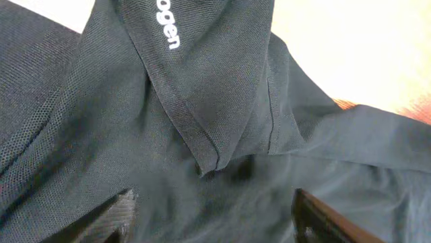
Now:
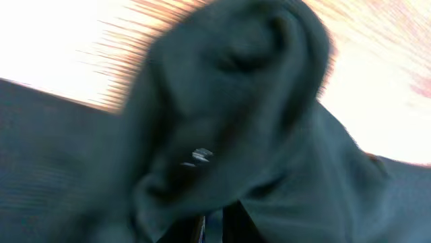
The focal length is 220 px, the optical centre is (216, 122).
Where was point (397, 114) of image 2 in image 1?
[331, 92]
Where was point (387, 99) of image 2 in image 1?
[324, 80]
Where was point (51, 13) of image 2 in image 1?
out of view
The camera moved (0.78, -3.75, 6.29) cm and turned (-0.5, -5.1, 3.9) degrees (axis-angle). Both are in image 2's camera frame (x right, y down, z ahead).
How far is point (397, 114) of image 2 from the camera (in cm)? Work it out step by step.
Same point in image 1: (331, 92)
Lens distortion: small
With the camera's turn undone = (331, 92) rotated by (0.5, 5.1, -3.9) degrees = (355, 80)
Shift in x = 355 − 397 = -42 px
Pixels from centre = 355 − 216 = 139 px
Depth = (focal length × move right − pixels from centre × move ahead) / shift = (220 × 0.78 − 139 × 6.29) / (-42) = (171.6 − 874.31) / (-42) = -702.71 / (-42) = 16.7 cm
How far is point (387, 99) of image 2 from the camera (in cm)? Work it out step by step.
Same point in image 1: (324, 80)
Lens distortion: small
With the camera's turn undone = (324, 80) rotated by (0.5, 5.1, -3.9) degrees = (346, 68)
Shift in x = 346 − 387 = -41 px
Pixels from centre = 346 − 216 = 130 px
Depth = (focal length × move right − pixels from centre × move ahead) / shift = (220 × 0.78 − 130 × 6.29) / (-41) = (171.6 − 817.7) / (-41) = -646.1 / (-41) = 15.8 cm
